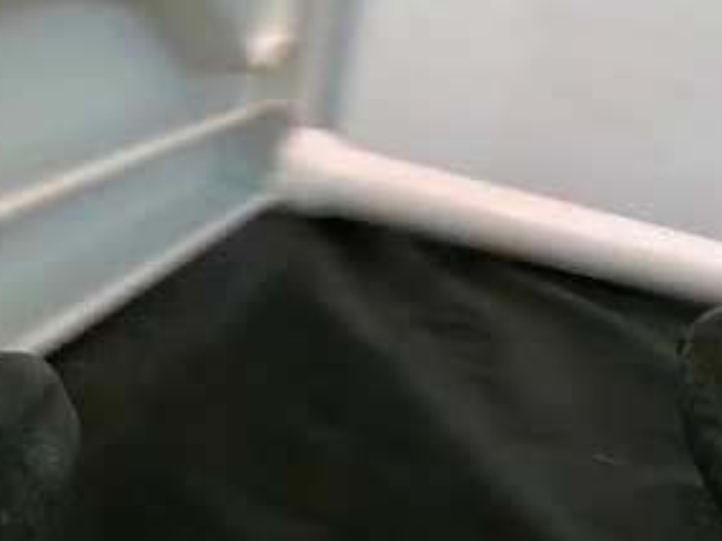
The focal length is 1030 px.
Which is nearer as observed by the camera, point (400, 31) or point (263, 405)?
point (263, 405)

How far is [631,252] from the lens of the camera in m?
0.491

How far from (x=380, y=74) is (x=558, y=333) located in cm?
20.3

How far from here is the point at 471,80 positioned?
22.79 inches

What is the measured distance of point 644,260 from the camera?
49.1 cm

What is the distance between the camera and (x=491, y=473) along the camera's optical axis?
12.76 inches

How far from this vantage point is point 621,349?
1.489ft

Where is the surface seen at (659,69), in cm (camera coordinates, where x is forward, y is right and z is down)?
(55.9, 15.9, -10.8)

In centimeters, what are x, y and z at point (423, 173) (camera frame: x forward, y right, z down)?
(51.1, 3.0, -4.8)

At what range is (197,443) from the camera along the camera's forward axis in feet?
1.042

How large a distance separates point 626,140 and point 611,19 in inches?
2.60

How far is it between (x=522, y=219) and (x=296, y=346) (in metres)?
0.149

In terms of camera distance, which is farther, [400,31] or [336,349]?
[400,31]

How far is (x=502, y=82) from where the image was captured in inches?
22.68

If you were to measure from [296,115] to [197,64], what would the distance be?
0.114m

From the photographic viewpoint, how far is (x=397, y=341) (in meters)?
0.423

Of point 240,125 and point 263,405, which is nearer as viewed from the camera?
point 263,405

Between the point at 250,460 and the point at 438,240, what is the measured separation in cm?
22.2

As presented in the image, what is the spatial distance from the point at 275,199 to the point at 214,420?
0.667 ft

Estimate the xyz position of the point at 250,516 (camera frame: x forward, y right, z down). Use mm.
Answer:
(282, -31, 68)

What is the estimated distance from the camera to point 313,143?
51.7 centimetres
